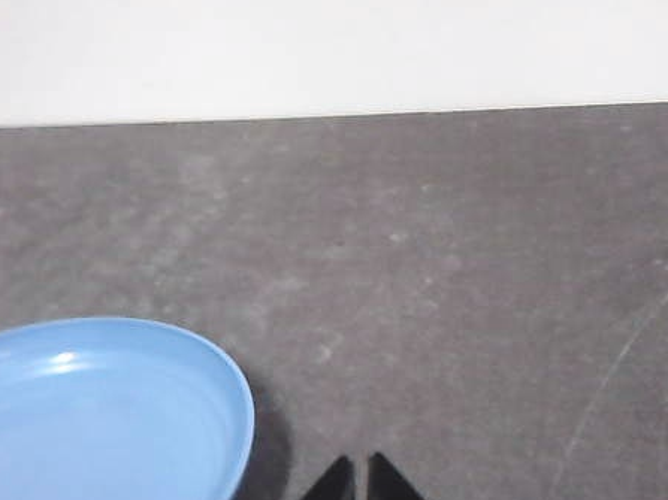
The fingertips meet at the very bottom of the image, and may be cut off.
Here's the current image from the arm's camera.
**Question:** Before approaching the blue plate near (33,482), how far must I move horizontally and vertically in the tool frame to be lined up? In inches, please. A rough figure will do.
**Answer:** Move 5 inches left and 4 inches down.

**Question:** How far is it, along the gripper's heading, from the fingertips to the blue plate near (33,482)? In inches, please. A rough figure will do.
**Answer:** Approximately 6 inches.

